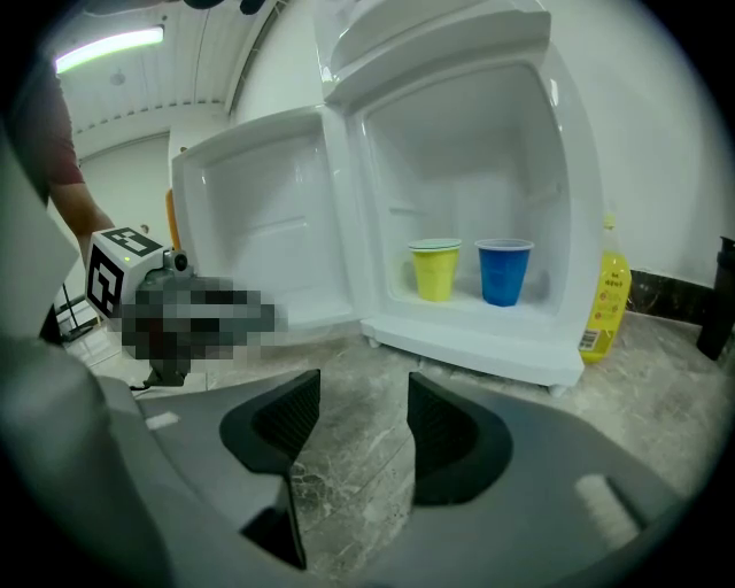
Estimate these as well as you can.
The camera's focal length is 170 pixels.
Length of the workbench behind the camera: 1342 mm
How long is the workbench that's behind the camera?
The workbench behind the camera is 1342 mm long.

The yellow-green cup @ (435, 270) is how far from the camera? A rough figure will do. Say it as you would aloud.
Nine inches.

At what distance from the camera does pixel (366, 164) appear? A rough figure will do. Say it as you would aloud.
Nine inches.

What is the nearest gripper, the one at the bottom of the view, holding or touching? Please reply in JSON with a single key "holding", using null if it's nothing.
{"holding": null}

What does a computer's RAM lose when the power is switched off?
The data stored in it

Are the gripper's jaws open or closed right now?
Open, with a gap between

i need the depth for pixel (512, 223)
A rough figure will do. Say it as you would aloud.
Nine inches.

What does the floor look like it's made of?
Grey marble-look stone or tile

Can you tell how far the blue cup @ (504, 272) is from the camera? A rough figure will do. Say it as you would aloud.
Seven inches.

